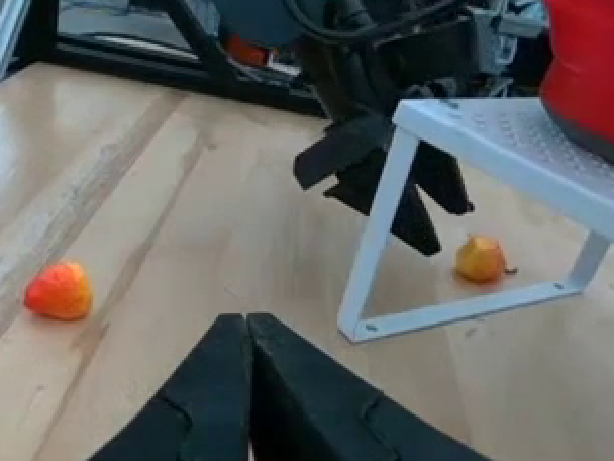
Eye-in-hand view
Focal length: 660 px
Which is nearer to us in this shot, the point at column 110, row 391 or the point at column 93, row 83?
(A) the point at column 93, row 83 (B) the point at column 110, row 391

B

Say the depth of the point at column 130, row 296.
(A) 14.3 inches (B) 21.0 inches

A

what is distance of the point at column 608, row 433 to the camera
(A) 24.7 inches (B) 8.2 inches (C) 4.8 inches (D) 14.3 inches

D

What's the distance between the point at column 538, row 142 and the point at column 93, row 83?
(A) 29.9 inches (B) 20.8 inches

B

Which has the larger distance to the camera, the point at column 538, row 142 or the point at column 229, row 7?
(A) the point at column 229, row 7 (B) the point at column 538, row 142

A

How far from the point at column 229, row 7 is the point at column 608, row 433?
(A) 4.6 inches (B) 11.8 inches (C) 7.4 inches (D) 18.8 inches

B

